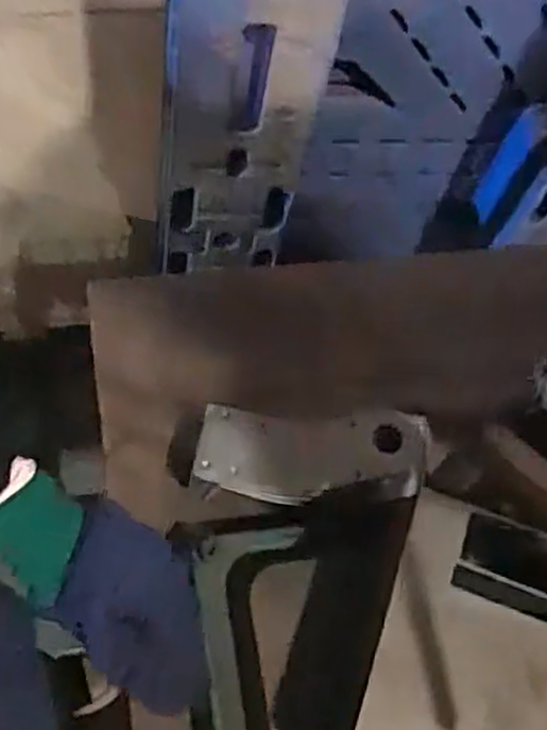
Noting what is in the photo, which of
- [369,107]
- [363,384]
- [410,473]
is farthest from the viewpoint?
[369,107]

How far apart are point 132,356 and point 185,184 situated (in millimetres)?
265

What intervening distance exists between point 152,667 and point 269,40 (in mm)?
534

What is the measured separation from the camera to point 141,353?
0.690 meters

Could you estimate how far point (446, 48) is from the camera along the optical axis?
35.94 inches

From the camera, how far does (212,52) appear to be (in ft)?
2.448

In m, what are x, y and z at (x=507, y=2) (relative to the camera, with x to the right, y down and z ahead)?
(0.233, -0.370, 0.871)

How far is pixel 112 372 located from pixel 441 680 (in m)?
0.371

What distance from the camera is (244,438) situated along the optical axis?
61.3cm

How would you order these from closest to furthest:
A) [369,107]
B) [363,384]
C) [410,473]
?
1. [410,473]
2. [363,384]
3. [369,107]

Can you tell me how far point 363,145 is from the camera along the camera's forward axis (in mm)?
1024

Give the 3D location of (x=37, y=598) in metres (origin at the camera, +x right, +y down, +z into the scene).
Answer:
(-0.140, 0.138, 0.443)

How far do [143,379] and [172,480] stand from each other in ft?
0.323

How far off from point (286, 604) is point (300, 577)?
21 millimetres

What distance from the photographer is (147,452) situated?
0.649m

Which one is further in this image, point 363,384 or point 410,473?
point 363,384

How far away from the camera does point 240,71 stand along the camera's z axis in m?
0.755

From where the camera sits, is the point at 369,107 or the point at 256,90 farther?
the point at 369,107

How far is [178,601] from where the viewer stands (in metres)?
0.460

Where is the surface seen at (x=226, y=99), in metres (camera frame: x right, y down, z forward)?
(-0.050, -0.258, 0.788)

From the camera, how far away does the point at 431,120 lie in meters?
1.002

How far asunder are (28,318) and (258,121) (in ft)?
2.220
